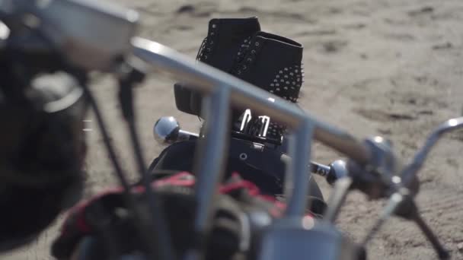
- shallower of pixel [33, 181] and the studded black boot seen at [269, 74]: Pixel [33, 181]
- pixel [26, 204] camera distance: 4.2 feet
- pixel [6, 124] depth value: 4.0 feet
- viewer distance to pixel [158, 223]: 4.2 feet
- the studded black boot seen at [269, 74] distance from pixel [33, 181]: 2.5 feet
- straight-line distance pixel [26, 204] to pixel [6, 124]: 0.4 feet
